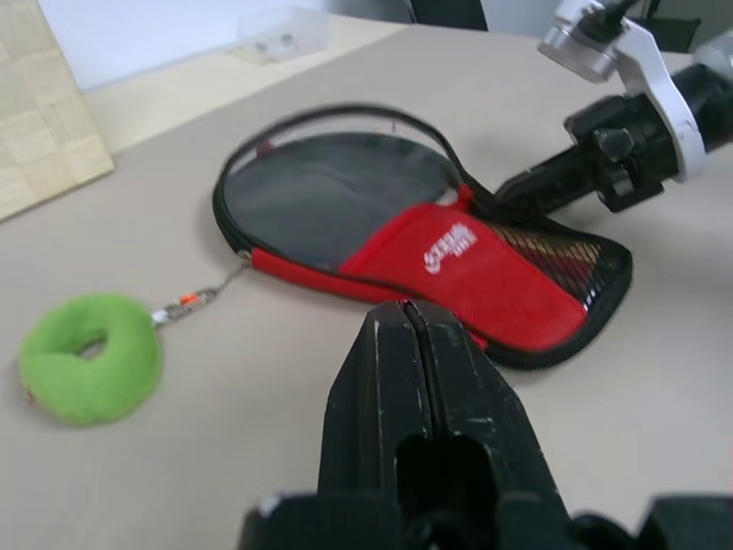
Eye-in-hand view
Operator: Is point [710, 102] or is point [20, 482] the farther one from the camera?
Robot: point [710, 102]
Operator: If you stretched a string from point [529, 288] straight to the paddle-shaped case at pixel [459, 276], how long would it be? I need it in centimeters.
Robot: 3.5
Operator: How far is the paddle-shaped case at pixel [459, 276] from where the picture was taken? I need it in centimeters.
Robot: 23.4
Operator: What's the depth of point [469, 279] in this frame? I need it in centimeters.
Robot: 23.3
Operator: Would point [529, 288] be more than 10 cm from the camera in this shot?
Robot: Yes.
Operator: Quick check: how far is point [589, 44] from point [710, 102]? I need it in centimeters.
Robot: 6.4
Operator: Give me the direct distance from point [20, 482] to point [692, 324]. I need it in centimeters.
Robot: 31.2
